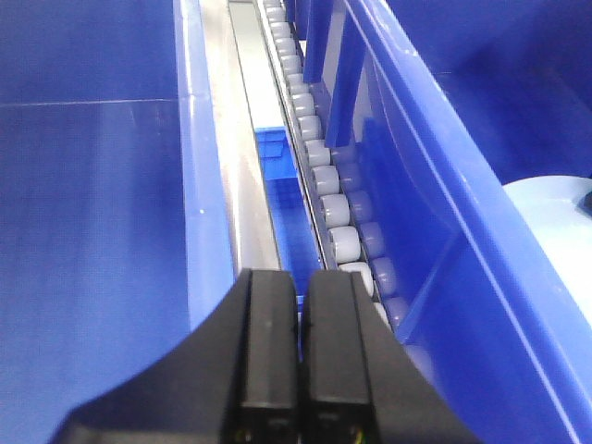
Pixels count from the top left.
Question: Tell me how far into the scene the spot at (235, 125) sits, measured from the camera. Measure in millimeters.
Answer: 425 mm

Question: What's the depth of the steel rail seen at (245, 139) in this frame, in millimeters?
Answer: 415 mm

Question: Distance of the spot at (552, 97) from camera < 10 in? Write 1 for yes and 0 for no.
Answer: 0

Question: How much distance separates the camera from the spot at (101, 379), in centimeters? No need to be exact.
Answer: 29 cm

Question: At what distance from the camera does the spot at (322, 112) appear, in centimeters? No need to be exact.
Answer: 49 cm

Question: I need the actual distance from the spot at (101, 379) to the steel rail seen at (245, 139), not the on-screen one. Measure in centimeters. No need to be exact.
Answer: 22 cm

